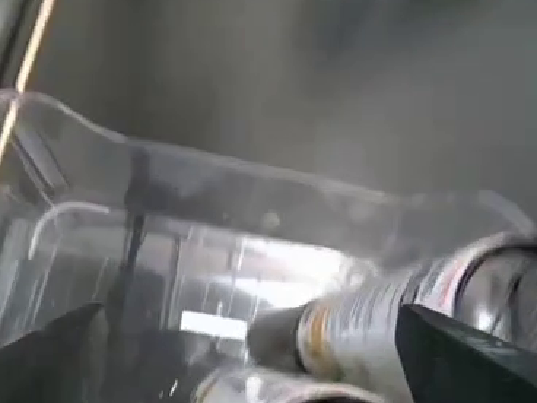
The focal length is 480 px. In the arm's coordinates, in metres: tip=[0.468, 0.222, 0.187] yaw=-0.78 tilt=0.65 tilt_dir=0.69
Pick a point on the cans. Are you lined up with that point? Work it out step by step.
Cans: pixel (491, 295)
Where the gripper would land if lowered vertically: (201, 364)
Offset right in the picture: about 0.076 m
Offset up in the picture: about 0.013 m
Picture right, in the arm's axes = (cos(yaw), sin(yaw)) = (cos(-0.78), sin(-0.78)) = (0.711, -0.703)
Picture up, in the arm's axes = (-sin(yaw), cos(yaw)) = (0.703, 0.711)
Move = offset right * picture right + offset up * picture up = 0.076 * (0.711, -0.703) + 0.013 * (0.703, 0.711) = (0.063, -0.044) m
New position = tip + move = (0.468, 0.222) + (0.063, -0.044) = (0.531, 0.178) m
Distance to move = sqrt(0.063^2 + (-0.044)^2) = 0.077 m
Lined up (within 0.02 m)? 0.077 >= 0.02, so no
